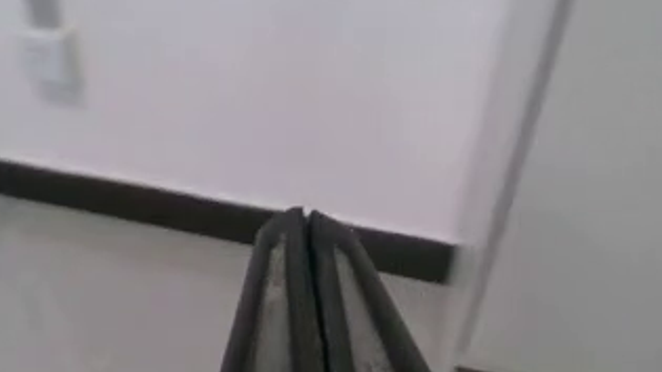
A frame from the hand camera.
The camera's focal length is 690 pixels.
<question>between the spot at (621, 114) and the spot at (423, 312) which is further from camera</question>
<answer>It's the spot at (423, 312).</answer>
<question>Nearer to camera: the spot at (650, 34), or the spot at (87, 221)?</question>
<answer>The spot at (650, 34) sits closer.</answer>
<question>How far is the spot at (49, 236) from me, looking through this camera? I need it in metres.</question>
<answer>The camera is 0.983 m from the spot at (49, 236).</answer>
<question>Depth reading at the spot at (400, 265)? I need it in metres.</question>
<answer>Looks like 0.983 m.</answer>
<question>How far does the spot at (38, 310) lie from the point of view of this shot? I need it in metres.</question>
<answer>Estimated at 0.896 m.</answer>
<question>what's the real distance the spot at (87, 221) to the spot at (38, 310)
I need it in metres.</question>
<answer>Somewhere around 0.161 m.</answer>
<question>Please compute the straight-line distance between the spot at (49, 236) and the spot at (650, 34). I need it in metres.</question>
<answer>Roughly 0.816 m.</answer>
